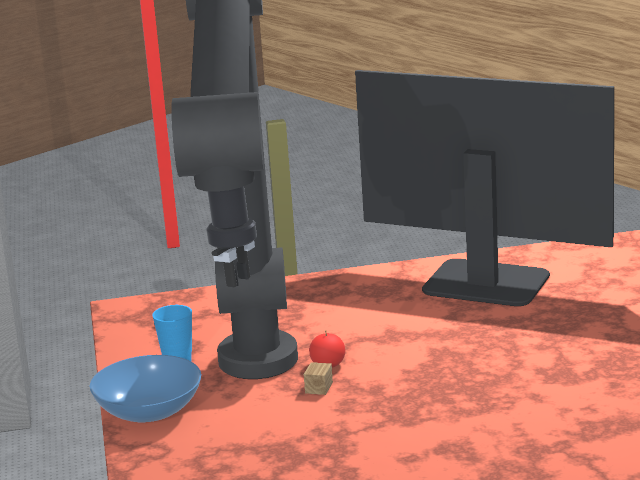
<question>What's the straight distance from the cup at (x=174, y=330) over to the block at (x=318, y=378)?</question>
<answer>0.28 metres</answer>
<question>Looking at this photo, what's the depth of the block at (x=318, y=378)?</question>
<answer>2.72 metres</answer>
<question>What's the camera depth reading for the monitor at (x=487, y=170)?</question>
<answer>2.99 metres</answer>
<question>Of the spot at pixel (x=505, y=239) and the cup at (x=174, y=330), is the latter farther from the camera?</question>
<answer>no</answer>
<question>Camera-wise, the spot at pixel (x=509, y=282) or the spot at pixel (x=348, y=141), which is closer?</question>
<answer>the spot at pixel (x=509, y=282)</answer>
<question>Please determine how far apart the monitor at (x=487, y=170) and the bowl at (x=146, y=387) are.</question>
<answer>0.76 metres</answer>
